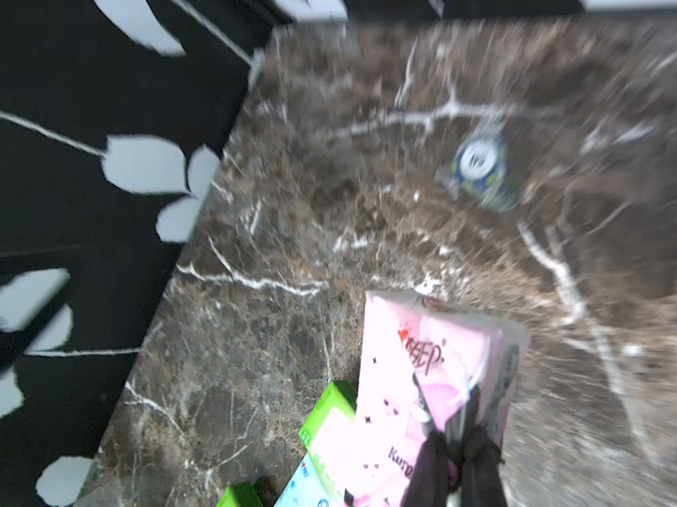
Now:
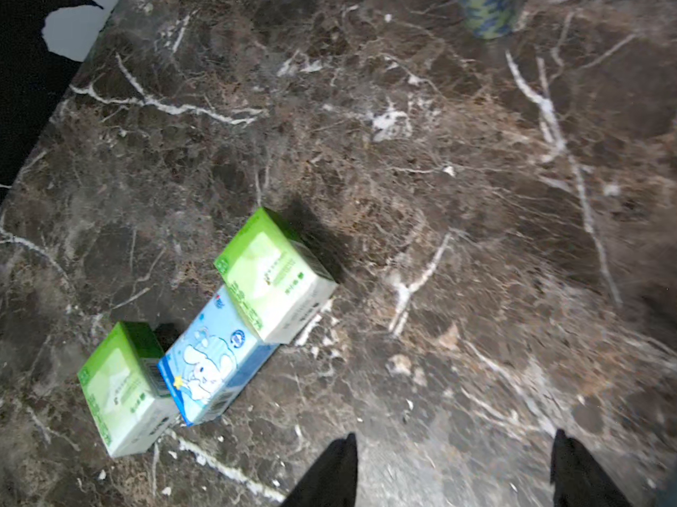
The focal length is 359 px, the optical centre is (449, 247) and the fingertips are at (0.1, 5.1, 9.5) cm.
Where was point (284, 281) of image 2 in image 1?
[357, 456]
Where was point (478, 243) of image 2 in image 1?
[517, 404]
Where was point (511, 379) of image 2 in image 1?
out of view
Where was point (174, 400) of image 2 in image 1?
out of view
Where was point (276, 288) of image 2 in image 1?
[350, 461]
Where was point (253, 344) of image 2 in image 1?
out of view
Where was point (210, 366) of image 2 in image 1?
out of view
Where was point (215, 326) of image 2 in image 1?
[304, 494]
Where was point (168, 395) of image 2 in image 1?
out of view
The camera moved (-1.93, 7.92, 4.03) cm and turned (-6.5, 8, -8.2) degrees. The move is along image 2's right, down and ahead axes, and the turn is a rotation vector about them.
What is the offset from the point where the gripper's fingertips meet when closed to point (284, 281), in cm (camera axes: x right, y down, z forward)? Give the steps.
Same point in image 1: (357, 456)
Lens distortion: small, but non-square pixels can throw off triangulation
Depth by eye ≈ 22.8 cm
Right of the camera ≈ -10.5 cm
Down from the camera ≈ 2.0 cm
Offset = (right, down, depth) − fingertips = (-10.5, 2.0, 22.8) − (0.1, 5.1, 9.5) = (-10.6, -3.1, 13.3) cm
Between the fingers? no
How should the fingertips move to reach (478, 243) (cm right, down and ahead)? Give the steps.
Same point in image 1: (517, 404)
Lens distortion: small, but non-square pixels can throw off triangulation
Depth by eye ≈ 22.6 cm
Right of the camera = (x − centre x) × depth ÷ focal length = (478 − 449) × 22.6 ÷ 359 = 1.8 cm
Down from the camera = (y − centre y) × depth ÷ focal length = (243 − 247) × 22.6 ÷ 359 = -0.3 cm
Offset = (right, down, depth) − fingertips = (1.8, -0.3, 22.6) − (0.1, 5.1, 9.5) = (1.7, -5.4, 13.1) cm
Between the fingers? no
